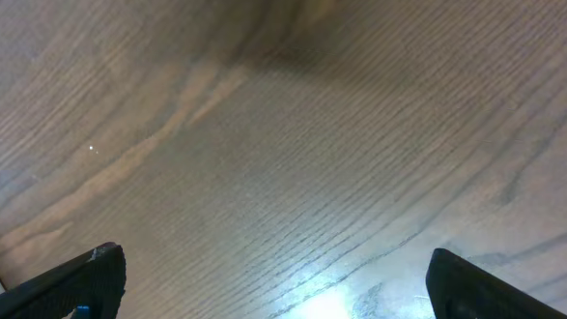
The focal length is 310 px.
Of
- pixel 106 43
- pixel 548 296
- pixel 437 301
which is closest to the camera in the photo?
pixel 437 301

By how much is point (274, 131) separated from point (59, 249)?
0.727 ft

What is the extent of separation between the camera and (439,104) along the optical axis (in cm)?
21.8

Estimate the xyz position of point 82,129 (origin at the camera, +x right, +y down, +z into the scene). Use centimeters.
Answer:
(-17.1, -2.6, 25.9)

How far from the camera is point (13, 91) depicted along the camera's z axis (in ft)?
0.870

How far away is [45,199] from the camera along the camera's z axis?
0.883 feet

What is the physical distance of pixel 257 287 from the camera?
24.8 cm

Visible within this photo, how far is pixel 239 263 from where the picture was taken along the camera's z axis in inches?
9.77

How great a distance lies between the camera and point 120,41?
0.247 metres

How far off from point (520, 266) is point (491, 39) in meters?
0.155

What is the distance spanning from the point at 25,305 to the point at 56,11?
0.285 metres

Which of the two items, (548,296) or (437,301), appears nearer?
(437,301)

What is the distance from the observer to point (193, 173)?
0.813 ft

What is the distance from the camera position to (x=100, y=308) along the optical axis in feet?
0.272

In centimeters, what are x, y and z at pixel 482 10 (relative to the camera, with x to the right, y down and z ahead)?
(13.1, -9.9, 20.9)

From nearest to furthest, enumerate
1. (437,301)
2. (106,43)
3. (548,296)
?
(437,301), (548,296), (106,43)

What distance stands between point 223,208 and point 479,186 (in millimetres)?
185

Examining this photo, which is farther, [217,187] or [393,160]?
[217,187]

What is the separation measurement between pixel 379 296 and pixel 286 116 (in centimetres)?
15.0

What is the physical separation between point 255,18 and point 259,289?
208 millimetres

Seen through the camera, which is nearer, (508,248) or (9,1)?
(508,248)

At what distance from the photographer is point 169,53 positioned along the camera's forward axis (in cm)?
24.3

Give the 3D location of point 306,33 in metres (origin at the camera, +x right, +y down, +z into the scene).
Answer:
(0.017, -0.091, 0.227)
